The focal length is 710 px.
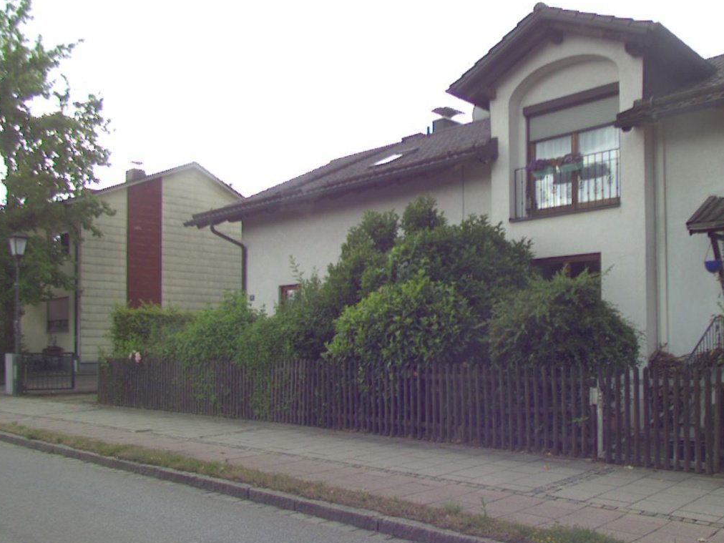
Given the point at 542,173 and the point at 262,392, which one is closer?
the point at 262,392

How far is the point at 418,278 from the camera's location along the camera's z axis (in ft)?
34.0

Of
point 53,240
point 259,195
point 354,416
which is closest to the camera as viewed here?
point 354,416

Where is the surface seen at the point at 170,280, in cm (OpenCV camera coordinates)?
(-788, 41, 2991)

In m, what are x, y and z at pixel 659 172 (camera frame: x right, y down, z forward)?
(4.90, -1.57, 11.72)

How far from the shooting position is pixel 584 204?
502 inches

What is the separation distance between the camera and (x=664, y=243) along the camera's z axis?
37.9 feet

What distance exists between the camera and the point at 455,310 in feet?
33.1

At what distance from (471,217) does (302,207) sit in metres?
7.27

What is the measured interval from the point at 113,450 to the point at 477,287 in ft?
18.4

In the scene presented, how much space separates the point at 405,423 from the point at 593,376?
8.58 feet

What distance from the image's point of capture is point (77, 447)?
944cm

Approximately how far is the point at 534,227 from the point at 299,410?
538 centimetres

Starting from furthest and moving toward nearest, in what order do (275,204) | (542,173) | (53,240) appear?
(53,240) > (275,204) > (542,173)

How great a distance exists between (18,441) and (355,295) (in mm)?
5414

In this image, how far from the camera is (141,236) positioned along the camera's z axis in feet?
95.8

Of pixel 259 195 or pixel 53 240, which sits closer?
pixel 259 195

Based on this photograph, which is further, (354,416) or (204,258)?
(204,258)

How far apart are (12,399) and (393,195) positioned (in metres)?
11.2

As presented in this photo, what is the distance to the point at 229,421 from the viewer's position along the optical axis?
1198cm

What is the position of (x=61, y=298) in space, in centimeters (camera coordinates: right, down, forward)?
(-1171, 107, 2845)

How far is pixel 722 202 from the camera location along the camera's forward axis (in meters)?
10.7

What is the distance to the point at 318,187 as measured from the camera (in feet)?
57.2
